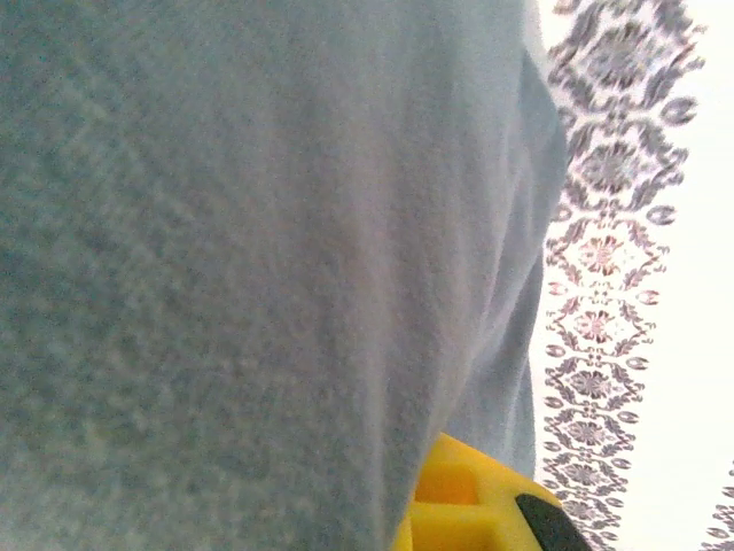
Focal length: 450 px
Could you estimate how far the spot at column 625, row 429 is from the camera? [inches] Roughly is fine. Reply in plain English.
14 inches, roughly.
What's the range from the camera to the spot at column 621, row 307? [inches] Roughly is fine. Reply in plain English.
12 inches from the camera.
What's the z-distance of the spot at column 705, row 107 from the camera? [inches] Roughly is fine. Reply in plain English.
It's about 9 inches away.
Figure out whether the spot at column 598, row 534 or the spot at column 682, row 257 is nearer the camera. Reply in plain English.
The spot at column 682, row 257 is closer.
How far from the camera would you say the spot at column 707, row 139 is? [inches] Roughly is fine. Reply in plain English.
9 inches.
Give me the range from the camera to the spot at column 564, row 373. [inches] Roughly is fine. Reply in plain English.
Maybe 14 inches.
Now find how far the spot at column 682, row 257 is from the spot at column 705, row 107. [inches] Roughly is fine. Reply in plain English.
That's roughly 3 inches.
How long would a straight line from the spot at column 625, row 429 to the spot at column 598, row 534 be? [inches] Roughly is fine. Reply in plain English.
Approximately 7 inches.
